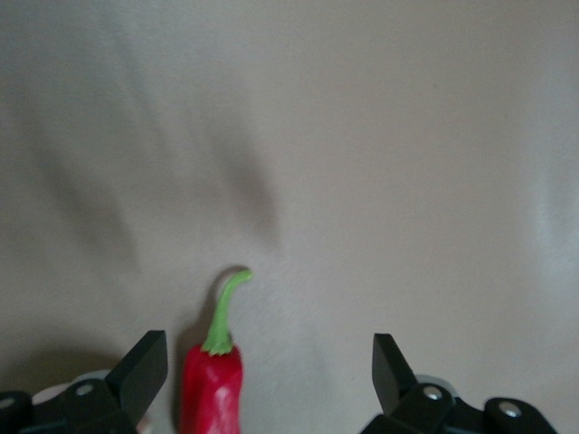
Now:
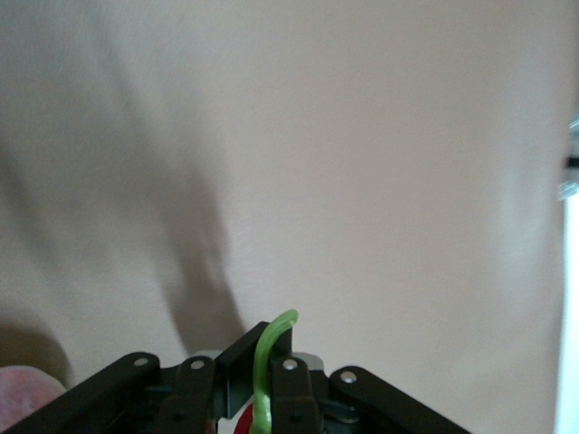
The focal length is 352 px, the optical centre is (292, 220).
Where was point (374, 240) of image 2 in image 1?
[407, 263]
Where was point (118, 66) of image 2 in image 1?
[173, 130]
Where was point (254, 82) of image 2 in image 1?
[287, 130]
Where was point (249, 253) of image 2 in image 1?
[290, 281]
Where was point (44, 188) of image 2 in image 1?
[118, 236]
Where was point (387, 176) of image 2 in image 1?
[416, 202]
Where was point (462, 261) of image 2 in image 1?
[500, 278]
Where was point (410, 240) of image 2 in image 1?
[443, 260]
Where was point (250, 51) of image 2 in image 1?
[281, 104]
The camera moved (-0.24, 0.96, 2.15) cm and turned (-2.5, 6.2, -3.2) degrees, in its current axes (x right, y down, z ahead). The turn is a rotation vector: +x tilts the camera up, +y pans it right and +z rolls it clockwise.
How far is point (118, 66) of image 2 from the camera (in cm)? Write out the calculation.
Match in image 1: (173, 130)
Lens distortion: small
Without the rotation = (173, 130) rotated by (2.5, -6.2, 3.2) degrees = (133, 101)
Disparity in y = 101 - 66 = 35 px
Pixels from centre = 101 - 220 = -119 px
Depth = (focal length × move down - pixels from centre × move ahead) / disparity = (352 × 0.96 - (-119) × 2.15) / 35 = (337.92 - (-255.85)) / 35 = 593.77 / 35 = 17.0 cm
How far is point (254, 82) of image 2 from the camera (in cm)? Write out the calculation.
Match in image 1: (287, 130)
Lens distortion: small
Without the rotation = (287, 130) rotated by (2.5, -6.2, 3.2) degrees = (254, 112)
Disparity in y = 112 - 82 = 30 px
Pixels from centre = 112 - 220 = -108 px
Depth = (focal length × move down - pixels from centre × move ahead) / disparity = (352 × 0.96 - (-108) × 2.15) / 30 = (337.92 - (-232.2)) / 30 = 570.12 / 30 = 19.0 cm
